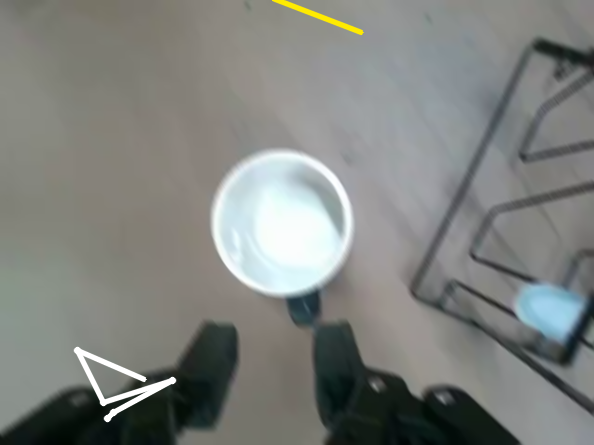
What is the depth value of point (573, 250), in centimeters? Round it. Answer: 29
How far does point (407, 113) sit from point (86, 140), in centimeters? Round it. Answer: 31
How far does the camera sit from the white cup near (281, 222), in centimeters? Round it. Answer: 27
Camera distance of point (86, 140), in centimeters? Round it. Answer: 36
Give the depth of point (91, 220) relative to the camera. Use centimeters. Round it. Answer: 36
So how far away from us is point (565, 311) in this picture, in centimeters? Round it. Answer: 15
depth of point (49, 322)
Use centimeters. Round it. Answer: 37
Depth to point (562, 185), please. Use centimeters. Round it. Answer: 29
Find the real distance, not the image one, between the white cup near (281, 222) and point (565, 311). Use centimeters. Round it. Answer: 18
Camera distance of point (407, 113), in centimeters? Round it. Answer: 31
